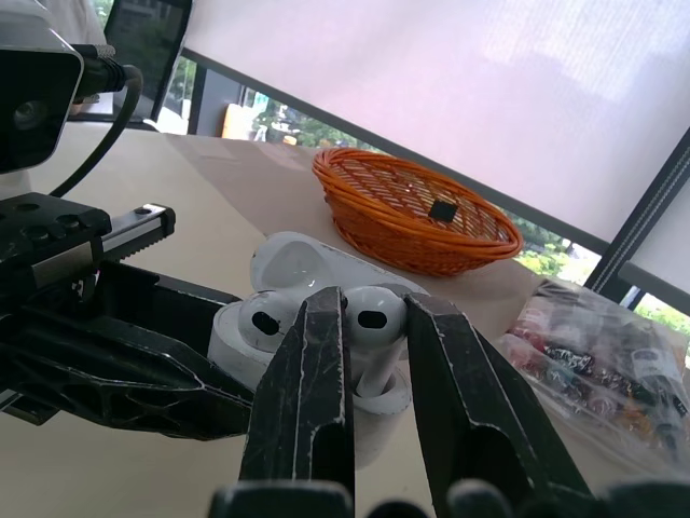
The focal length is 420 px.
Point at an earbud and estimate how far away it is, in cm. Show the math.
Location: (266, 315)
Opposite edges: (251, 346), (277, 293)
Size in pixels = sqrt((277 - 251)^2 + (346 - 293)^2) = 59 px
Actual size ≈ 1.4 cm
Distance from the camera = focal length * actual size / size in pixels = 420 * 1.4 / 59 = 10.0 cm
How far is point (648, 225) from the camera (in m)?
0.64
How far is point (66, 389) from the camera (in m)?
0.10
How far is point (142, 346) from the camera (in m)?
0.10
